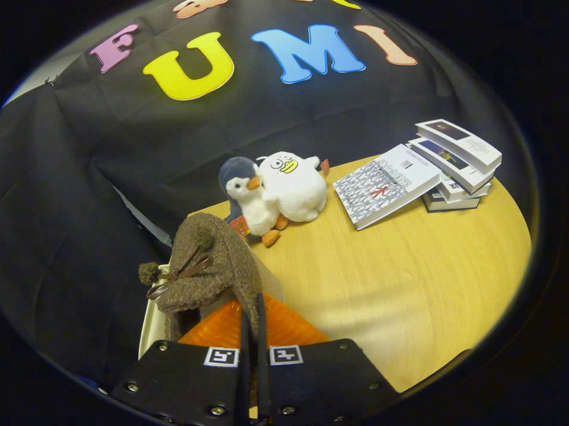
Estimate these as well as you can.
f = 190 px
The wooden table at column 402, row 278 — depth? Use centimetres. Close to 30.4 centimetres.
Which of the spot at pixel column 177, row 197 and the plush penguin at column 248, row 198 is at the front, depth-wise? The plush penguin at column 248, row 198.
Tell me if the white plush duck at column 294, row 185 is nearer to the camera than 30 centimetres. No
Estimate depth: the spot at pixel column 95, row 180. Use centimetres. The camera is 52.8 centimetres from the spot at pixel column 95, row 180.
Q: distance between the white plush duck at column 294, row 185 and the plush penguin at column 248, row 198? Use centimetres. About 10.9 centimetres apart.
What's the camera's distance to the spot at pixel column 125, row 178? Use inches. Looks like 25.5 inches.
